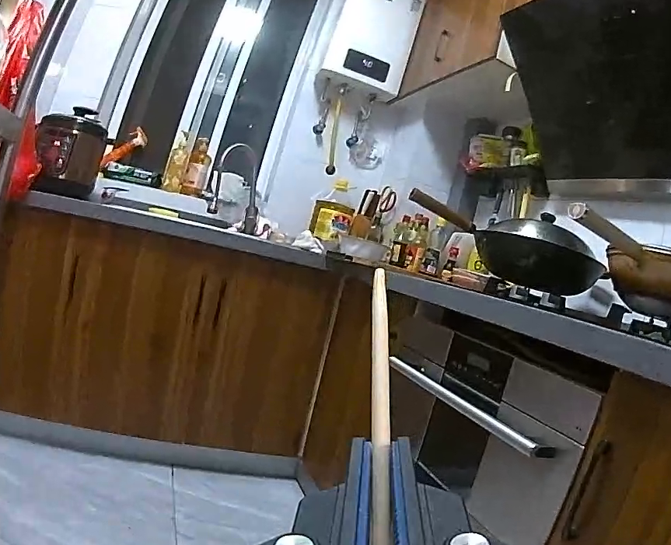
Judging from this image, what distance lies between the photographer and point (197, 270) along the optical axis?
140.1 cm

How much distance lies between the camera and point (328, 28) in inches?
79.17

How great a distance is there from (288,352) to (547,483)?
1033 millimetres

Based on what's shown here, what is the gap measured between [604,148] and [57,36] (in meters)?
1.314

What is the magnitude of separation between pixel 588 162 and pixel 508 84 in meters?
0.404

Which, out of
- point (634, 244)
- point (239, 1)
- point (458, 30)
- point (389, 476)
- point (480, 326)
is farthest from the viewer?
point (239, 1)

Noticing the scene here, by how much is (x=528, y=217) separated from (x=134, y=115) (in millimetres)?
1659

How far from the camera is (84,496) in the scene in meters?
1.107

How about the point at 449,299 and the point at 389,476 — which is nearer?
the point at 389,476

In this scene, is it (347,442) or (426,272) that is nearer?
(347,442)

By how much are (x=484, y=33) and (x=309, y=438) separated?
4.873 ft

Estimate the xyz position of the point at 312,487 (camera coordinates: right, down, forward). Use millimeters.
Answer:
(-81, 682, 1420)

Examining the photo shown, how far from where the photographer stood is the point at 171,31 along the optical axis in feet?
6.270

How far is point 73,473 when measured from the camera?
47.21 inches

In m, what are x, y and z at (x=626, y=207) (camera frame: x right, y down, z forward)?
(0.831, -0.216, 1.199)

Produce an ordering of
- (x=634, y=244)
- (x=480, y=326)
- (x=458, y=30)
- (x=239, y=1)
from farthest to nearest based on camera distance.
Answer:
(x=239, y=1) > (x=458, y=30) > (x=480, y=326) > (x=634, y=244)

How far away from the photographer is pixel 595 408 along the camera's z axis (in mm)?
551

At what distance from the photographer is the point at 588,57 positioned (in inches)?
42.70

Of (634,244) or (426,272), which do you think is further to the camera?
(426,272)

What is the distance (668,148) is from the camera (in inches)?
38.16

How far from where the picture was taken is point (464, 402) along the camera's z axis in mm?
758

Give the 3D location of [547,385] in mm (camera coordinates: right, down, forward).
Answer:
(315, 162, 649)

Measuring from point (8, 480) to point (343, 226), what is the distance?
151.5 centimetres
